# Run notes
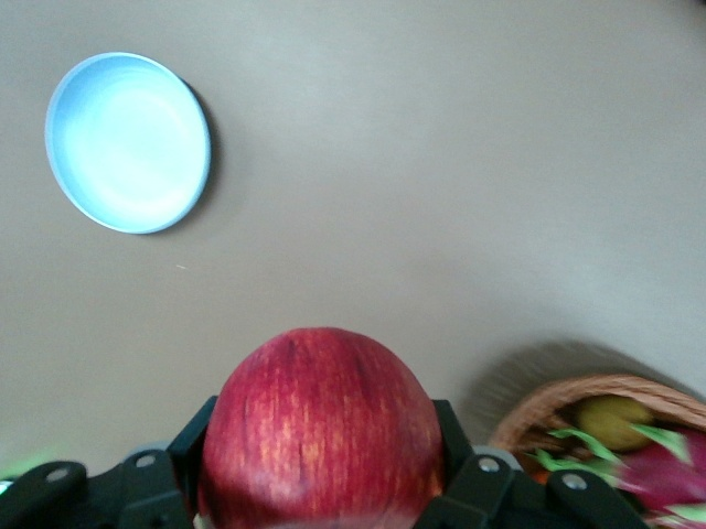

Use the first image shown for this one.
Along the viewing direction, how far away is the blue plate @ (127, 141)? 503 millimeters
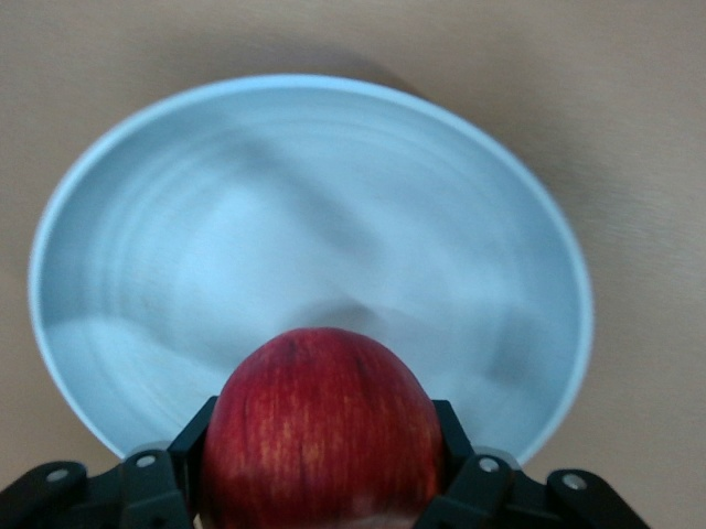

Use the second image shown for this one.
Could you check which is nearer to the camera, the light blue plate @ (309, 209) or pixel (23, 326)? the light blue plate @ (309, 209)
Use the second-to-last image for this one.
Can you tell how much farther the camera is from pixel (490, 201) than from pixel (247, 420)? 359 millimeters
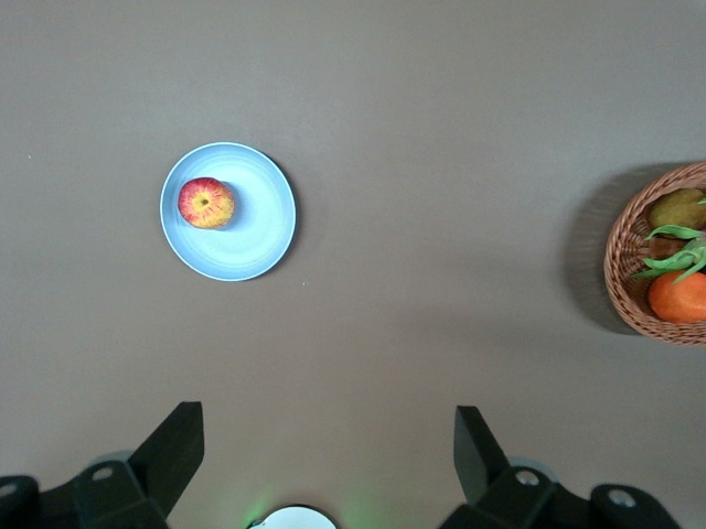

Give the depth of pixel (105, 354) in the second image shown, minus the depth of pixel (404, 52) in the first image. -280 millimeters
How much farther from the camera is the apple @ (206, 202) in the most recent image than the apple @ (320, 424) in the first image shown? 467 millimeters
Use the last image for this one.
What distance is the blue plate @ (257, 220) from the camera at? 631 millimeters
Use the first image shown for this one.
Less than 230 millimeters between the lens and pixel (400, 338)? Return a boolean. false
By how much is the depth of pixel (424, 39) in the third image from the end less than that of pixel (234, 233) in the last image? 191 millimeters
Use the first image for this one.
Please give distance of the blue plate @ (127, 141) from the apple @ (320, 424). 515 millimeters
